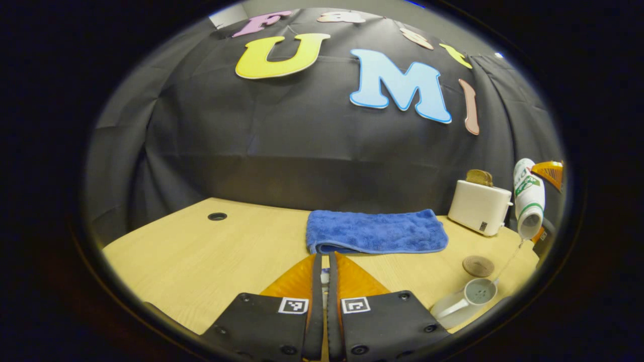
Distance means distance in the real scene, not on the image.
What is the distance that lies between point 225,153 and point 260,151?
142mm

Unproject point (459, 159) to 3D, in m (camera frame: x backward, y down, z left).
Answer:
(-0.489, -0.117, -0.544)

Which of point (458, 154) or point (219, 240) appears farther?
point (458, 154)

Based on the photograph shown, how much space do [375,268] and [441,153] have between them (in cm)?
51.5

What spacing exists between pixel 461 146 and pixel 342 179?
0.531 m

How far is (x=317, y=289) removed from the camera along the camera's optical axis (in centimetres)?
7.9

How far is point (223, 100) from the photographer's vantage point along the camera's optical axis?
0.421m

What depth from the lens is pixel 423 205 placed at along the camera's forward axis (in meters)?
0.544

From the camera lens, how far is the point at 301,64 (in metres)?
0.396

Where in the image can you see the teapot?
[465,300]

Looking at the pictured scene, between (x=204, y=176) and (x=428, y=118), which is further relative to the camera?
(x=204, y=176)

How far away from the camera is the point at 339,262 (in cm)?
12.0

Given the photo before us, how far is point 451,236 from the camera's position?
0.361 m

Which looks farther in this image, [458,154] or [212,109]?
[458,154]

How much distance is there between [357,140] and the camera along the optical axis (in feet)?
1.591

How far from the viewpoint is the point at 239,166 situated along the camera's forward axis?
0.505 metres

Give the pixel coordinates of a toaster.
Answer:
(478,207)

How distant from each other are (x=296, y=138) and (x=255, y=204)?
0.303 metres

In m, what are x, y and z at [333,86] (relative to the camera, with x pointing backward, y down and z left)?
(-0.445, -0.370, -0.026)
